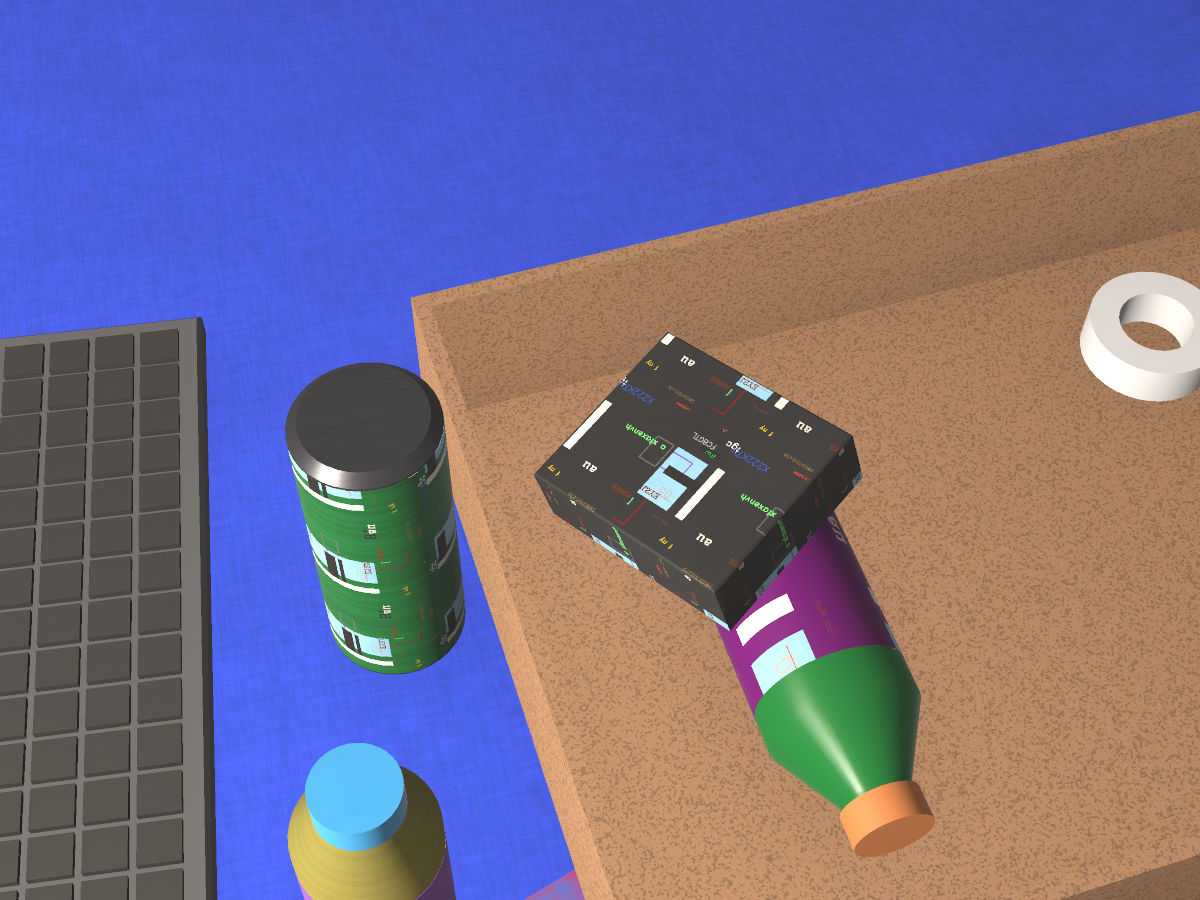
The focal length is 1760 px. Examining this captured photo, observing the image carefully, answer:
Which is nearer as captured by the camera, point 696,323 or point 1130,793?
point 1130,793

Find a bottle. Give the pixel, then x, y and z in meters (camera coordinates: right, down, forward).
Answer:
[835, 692], at (0.081, 0.084, 0.607)

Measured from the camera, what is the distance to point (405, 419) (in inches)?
23.07

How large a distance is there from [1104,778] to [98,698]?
37.4 cm

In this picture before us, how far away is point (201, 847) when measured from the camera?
62.5 centimetres

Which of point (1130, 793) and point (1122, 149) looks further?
point (1122, 149)

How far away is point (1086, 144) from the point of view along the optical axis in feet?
2.434

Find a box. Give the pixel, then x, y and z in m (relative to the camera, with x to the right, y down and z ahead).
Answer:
(700, 478), at (0.036, 0.010, 0.628)

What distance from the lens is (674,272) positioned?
719 millimetres

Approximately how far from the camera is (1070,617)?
2.268 ft

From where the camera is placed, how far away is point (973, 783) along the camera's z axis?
650 mm

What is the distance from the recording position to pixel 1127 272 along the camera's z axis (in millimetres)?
796

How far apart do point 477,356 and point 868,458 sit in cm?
16.8

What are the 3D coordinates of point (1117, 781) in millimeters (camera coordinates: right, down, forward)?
(191, 122, 651)

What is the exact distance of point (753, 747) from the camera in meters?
0.658

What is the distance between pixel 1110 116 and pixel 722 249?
0.260 m

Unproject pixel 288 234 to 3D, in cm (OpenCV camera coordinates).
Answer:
(-14.4, -10.0, 81.5)

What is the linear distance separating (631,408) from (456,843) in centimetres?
17.1

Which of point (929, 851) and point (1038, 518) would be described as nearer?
point (929, 851)
